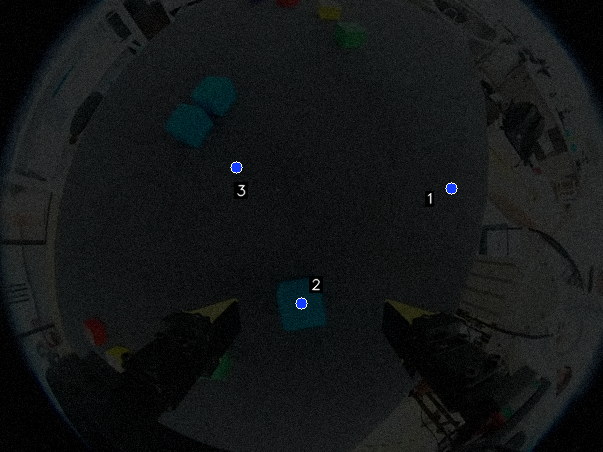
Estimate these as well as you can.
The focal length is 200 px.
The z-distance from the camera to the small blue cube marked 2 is 12.6 centimetres.
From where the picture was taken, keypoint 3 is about 15.8 centimetres away.
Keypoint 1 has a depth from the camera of 16.9 centimetres.
